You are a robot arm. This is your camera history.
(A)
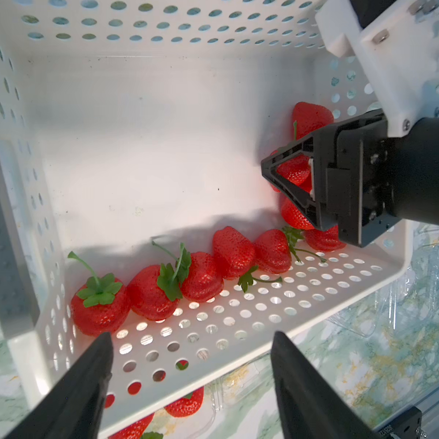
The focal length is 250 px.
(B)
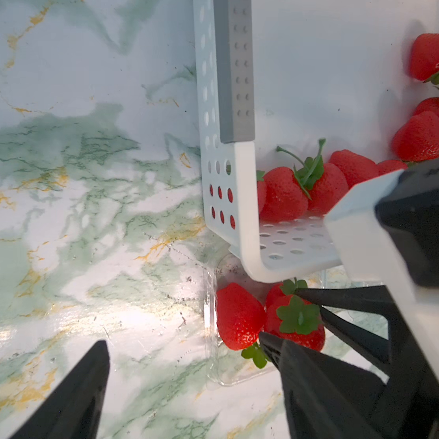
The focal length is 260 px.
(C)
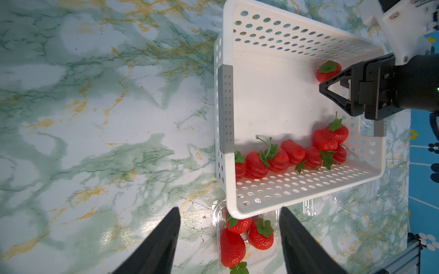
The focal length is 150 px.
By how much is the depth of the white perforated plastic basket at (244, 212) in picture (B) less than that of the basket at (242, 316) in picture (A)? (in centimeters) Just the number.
6.5
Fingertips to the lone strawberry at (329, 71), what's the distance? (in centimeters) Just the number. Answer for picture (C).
30.4
